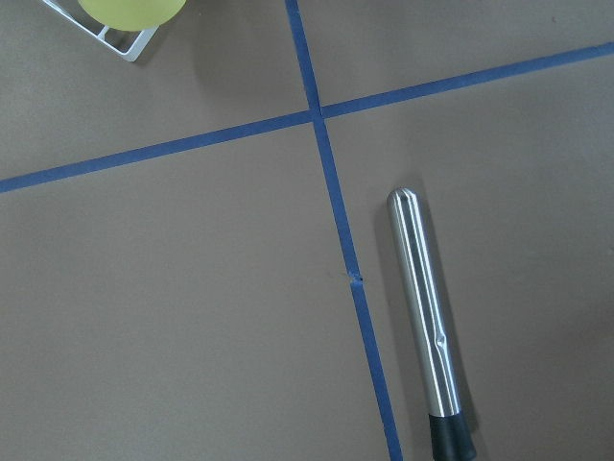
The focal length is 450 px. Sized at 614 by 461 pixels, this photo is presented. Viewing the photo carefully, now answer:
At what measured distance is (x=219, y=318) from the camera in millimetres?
359

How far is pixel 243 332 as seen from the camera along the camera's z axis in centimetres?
35.8

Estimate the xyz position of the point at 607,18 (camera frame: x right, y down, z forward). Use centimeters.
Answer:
(24.6, -17.5, 36.2)

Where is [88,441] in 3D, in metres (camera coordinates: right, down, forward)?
(-0.176, 0.167, 0.357)

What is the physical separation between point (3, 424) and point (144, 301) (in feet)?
0.500

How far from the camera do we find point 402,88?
362 millimetres

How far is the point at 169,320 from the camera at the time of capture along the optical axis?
14.13 inches

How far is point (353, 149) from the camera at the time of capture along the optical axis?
1.184 feet

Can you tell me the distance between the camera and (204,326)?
0.359 meters

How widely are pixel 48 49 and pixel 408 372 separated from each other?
0.392 metres

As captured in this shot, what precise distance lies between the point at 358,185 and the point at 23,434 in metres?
0.337

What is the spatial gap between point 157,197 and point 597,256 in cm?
35.7

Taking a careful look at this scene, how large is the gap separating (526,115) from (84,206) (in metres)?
0.365

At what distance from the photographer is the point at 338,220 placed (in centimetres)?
36.0

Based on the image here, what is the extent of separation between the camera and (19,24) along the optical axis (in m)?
0.364

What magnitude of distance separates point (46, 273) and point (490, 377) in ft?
1.204

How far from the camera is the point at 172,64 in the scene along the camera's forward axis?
362 mm

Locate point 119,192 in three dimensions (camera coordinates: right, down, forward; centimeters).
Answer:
(-15.2, -3.3, 36.1)
